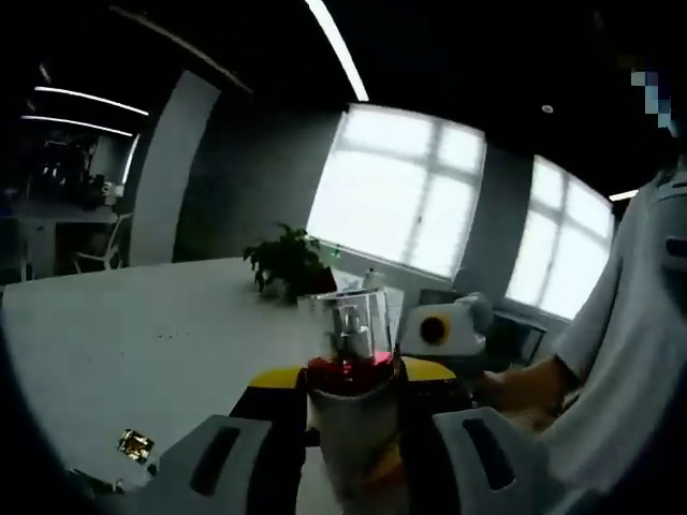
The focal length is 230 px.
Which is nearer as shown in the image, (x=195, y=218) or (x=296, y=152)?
(x=296, y=152)

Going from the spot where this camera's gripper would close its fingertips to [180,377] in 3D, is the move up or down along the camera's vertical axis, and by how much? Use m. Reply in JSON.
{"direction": "down", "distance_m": 0.231}

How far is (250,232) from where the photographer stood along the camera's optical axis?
2742 mm

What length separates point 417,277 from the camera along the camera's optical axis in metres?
2.399

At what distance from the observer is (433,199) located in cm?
230.3

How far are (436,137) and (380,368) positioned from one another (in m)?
2.721

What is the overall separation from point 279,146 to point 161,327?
8.676ft

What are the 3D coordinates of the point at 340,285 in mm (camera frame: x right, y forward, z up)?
(-54, 1585, -196)

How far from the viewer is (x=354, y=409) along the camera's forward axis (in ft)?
0.281

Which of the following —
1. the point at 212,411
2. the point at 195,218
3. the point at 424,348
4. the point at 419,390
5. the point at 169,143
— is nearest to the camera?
the point at 419,390

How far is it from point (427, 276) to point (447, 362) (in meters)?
2.339

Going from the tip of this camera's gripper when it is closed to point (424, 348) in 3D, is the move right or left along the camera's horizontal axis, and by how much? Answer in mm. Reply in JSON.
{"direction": "right", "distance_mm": 70}

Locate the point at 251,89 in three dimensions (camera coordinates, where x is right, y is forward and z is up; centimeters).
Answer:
(-134.9, 232.0, 234.6)

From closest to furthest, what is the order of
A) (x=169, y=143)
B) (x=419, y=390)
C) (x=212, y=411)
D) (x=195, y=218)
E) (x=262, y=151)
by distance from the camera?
(x=419, y=390) < (x=212, y=411) < (x=169, y=143) < (x=262, y=151) < (x=195, y=218)

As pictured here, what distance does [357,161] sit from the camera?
245.8 centimetres

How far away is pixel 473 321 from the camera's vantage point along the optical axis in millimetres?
176

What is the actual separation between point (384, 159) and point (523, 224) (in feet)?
5.826

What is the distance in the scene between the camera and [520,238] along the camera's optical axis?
6.678 feet

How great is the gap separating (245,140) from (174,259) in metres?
1.952

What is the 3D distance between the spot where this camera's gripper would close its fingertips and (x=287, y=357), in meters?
0.595

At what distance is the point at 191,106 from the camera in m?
1.811

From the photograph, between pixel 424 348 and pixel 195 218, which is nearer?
pixel 424 348

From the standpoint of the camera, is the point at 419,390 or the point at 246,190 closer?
the point at 419,390

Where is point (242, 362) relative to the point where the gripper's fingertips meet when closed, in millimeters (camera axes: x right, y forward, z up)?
(-292, 409, -238)

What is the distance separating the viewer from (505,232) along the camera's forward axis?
2.081 metres

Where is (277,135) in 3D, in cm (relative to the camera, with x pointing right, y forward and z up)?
(-91.8, 254.6, 158.0)

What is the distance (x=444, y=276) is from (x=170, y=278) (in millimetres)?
2445
